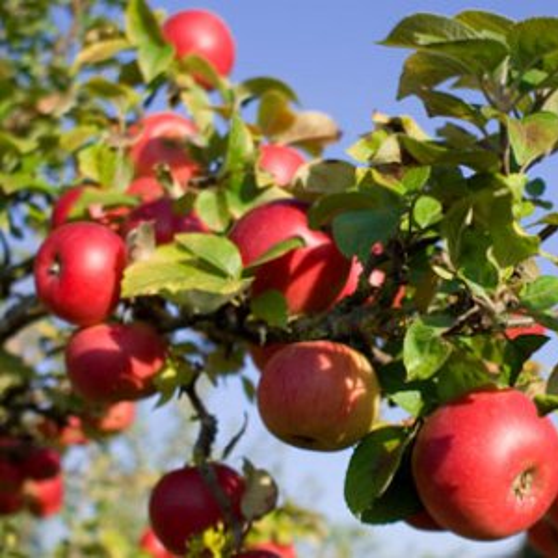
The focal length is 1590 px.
Question: In the real world, how wide is the ripe red apple at [488, 464]?
Options: 0.220m | 0.129m | 0.075m
Answer: 0.075m

Question: What's the spatial distance between the green leaf at [557, 39] and the ripe red apple at [488, 464]?
Options: 0.213m | 2.118m | 0.986m | 0.459m
Answer: 0.213m

Question: Estimate how far from the lens the ripe red apple at [488, 464] is.
Options: 0.798m | 1.368m
Answer: 0.798m

